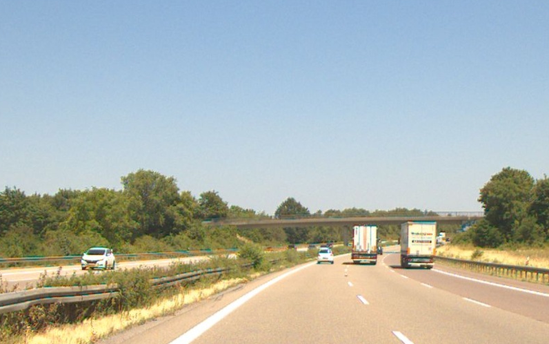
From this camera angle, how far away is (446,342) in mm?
19380

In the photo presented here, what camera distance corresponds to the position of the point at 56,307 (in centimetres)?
2110

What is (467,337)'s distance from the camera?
66.9 ft

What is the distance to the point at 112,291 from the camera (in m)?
26.0

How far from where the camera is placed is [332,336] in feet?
67.1

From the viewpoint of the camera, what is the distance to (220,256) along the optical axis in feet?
189

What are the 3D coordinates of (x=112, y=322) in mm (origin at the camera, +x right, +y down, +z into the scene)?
(-3173, 2810, 21848)

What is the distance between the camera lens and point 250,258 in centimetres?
7368

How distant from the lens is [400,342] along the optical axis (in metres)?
19.2

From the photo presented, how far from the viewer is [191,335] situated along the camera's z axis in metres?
20.5
